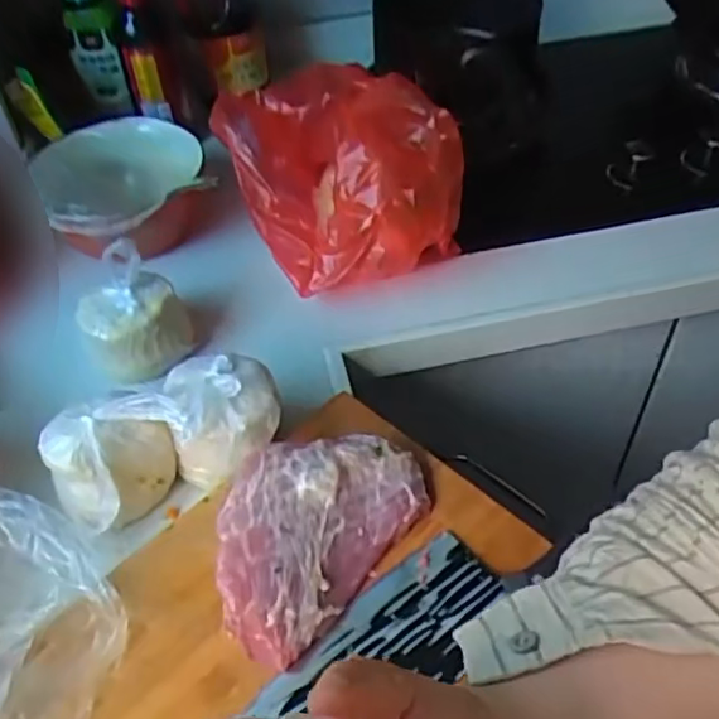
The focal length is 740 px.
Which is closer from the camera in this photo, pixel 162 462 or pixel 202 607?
pixel 202 607

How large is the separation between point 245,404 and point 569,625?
0.29m

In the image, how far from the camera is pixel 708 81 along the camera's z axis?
37.33 inches

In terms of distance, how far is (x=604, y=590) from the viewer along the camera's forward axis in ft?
0.97

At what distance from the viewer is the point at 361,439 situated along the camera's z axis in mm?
529

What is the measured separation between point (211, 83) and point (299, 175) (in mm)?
249

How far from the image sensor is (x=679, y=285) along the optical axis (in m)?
0.72

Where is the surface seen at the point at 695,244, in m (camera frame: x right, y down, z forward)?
(0.348, -0.119, 0.764)

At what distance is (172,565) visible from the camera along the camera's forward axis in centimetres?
49.9

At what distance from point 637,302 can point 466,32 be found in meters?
0.41

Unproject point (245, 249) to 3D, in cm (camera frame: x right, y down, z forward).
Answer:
(-11.0, -10.7, 71.3)

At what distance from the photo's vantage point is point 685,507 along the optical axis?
0.31 m

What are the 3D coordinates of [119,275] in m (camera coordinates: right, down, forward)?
(-0.204, -0.071, 0.629)

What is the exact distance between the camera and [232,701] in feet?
1.45

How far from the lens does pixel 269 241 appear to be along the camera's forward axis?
2.315 feet

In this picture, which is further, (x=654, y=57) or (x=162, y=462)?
(x=654, y=57)

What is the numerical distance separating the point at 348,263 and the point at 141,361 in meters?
0.20

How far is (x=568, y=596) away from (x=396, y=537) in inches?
8.33

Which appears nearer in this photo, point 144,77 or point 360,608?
point 360,608

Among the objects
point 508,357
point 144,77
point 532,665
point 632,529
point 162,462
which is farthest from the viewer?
point 144,77

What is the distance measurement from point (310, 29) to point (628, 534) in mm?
975

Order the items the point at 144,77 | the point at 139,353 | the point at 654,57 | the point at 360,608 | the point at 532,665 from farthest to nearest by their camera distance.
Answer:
the point at 654,57 > the point at 144,77 > the point at 139,353 > the point at 360,608 > the point at 532,665

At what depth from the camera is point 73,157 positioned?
77.7 cm
